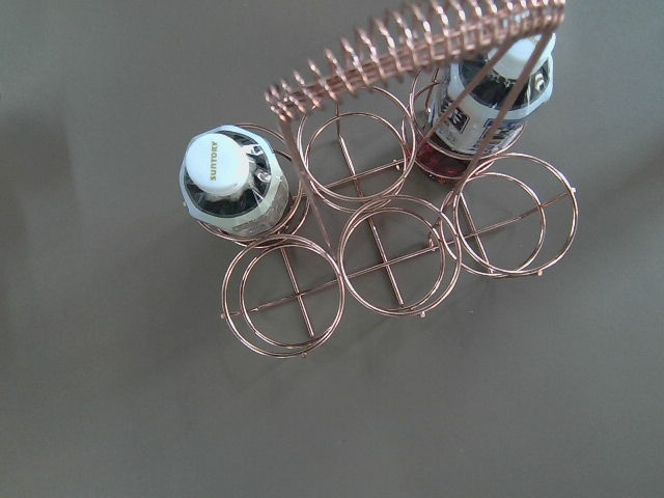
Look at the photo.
the surface at (370, 270) to the surface at (261, 28) dist = 0.26 m
the surface at (370, 270) distance to camera = 0.45 m
the surface at (340, 346) distance to camera = 0.45 m
